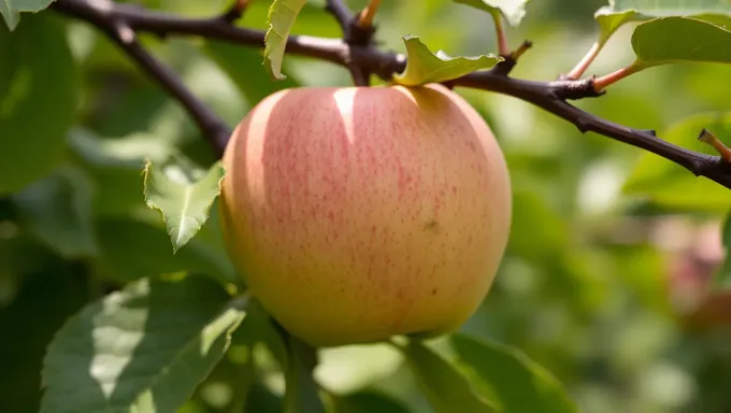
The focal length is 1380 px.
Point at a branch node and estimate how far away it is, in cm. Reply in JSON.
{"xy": [575, 89], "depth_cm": 37.1}
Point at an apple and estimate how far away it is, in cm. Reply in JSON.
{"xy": [366, 211], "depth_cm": 36.1}
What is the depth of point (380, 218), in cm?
36.2
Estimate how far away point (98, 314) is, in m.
0.407
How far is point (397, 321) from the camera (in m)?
0.380
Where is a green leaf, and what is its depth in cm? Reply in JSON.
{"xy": [438, 65], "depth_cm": 36.4}
